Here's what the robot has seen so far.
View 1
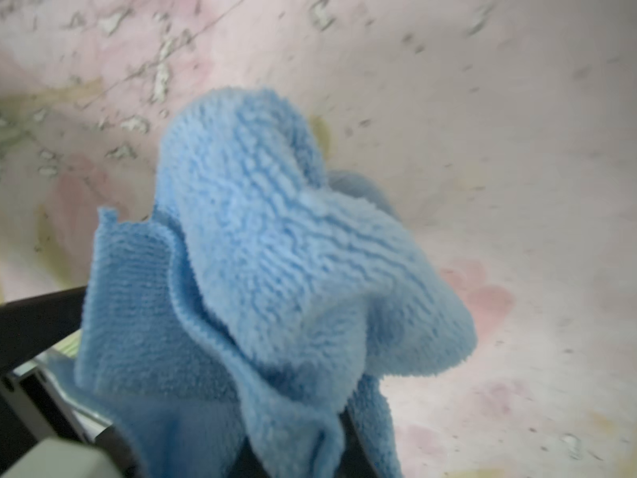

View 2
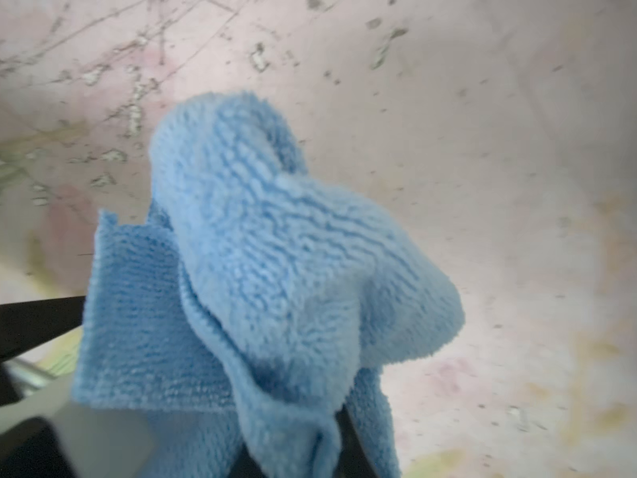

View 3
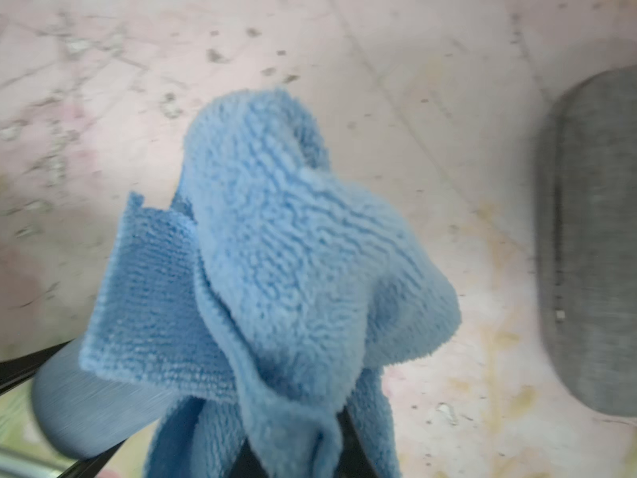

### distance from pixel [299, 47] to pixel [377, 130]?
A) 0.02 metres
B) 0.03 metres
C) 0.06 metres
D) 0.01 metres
C

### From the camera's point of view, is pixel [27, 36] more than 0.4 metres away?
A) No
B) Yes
A

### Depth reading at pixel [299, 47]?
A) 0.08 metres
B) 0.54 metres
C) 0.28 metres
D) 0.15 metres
D

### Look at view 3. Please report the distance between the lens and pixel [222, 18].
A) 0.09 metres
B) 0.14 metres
B

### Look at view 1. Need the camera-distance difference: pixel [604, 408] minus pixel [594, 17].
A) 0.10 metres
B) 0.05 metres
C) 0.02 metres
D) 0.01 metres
B

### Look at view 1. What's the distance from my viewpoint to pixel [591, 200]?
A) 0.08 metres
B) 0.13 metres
B

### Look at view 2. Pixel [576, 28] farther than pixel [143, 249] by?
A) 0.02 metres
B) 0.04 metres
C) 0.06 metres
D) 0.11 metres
C

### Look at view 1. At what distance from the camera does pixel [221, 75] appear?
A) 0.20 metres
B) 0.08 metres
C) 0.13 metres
C

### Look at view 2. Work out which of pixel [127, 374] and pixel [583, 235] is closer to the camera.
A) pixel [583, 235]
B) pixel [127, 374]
B

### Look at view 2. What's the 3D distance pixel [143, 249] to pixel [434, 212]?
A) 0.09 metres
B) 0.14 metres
B

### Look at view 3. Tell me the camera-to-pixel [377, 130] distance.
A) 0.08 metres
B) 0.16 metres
B

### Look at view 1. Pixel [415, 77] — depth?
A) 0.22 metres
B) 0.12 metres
B

